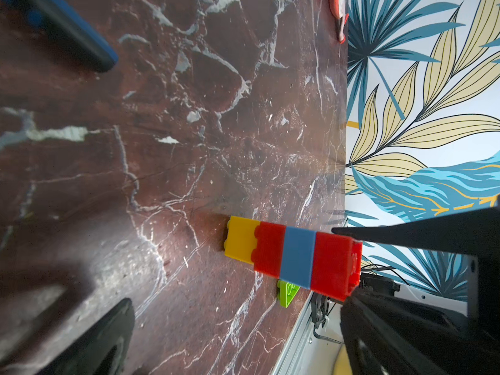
Q: If a robot told to pick up whichever of the marble or the oblong red plastic brick located at <266, 255> is on the right grabbed the wrong one, which did it grab?
A: The marble
Q: Would a robot that believes the marble is further right than the small yellow plastic brick located at <241, 241> in this view be mistaken?
A: Yes
Q: Suppose you list the objects from nearest to farthest relative to the camera. Is the marble listed earlier than the small yellow plastic brick located at <241, 241>?
A: Yes
Q: When handing tools across in bottom-to-top image order, which of the blue brick located at <299, 238> or the marble passes over first?
A: The blue brick
Q: With scissors working down from the picture's top, which of the marble or the blue brick located at <299, 238> do they reach first?
A: The marble
